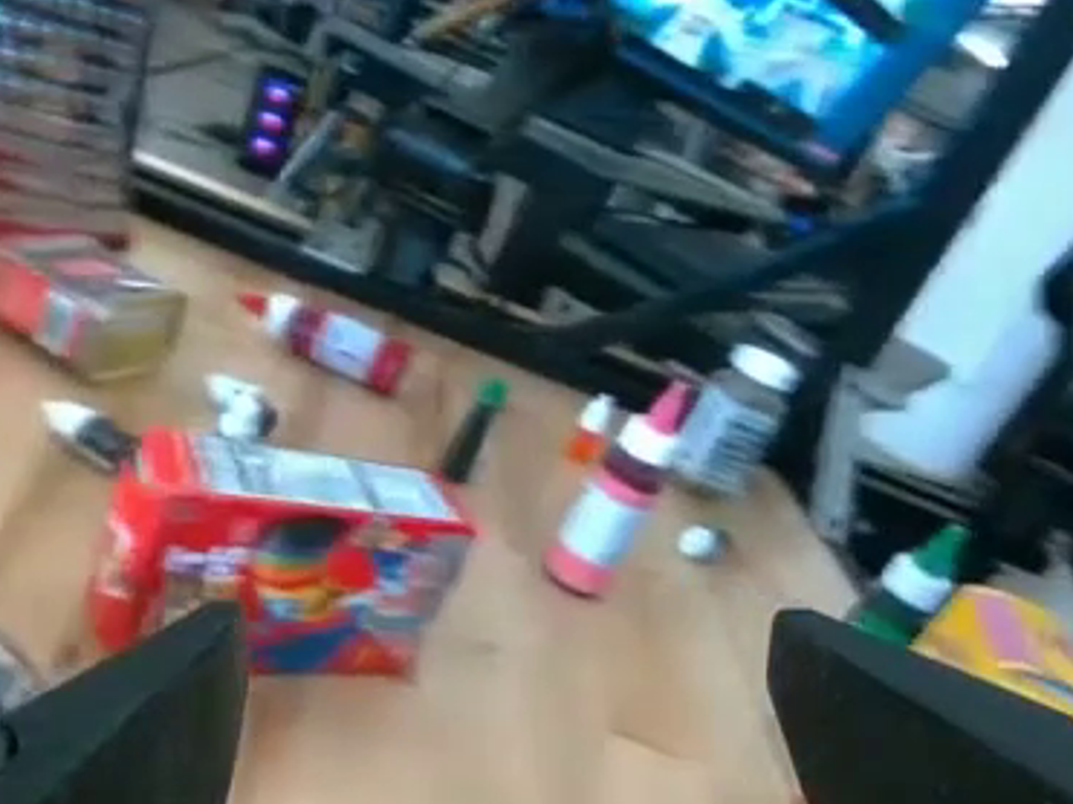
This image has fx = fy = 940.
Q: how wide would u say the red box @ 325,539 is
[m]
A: I'd estimate 0.073 m.
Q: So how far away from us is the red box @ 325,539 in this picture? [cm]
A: Its depth is about 29.9 cm.
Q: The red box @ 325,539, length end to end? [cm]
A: Estimated 11.6 cm.
